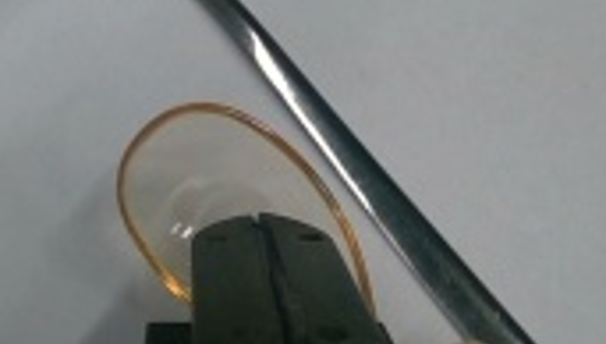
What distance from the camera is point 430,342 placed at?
4.63 inches

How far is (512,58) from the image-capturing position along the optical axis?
0.15m

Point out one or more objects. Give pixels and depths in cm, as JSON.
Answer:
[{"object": "translucent amber plastic spoon", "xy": [214, 186], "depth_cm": 11.1}]

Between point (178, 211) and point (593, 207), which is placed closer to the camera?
point (178, 211)

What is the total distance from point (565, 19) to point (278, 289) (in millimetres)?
95

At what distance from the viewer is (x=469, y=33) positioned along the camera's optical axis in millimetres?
149

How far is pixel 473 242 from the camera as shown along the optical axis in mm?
127

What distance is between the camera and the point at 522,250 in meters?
0.13

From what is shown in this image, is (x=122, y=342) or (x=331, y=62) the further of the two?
(x=331, y=62)

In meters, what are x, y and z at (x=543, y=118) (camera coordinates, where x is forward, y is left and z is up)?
(0.142, -0.041, 0.009)

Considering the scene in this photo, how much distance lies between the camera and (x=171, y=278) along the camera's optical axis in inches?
4.31

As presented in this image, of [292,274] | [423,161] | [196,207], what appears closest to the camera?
[292,274]

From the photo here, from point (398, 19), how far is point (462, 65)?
1.5 cm

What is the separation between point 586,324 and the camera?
0.12 m

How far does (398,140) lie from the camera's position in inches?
5.31

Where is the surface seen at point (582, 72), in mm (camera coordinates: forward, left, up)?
(148, -49, 17)
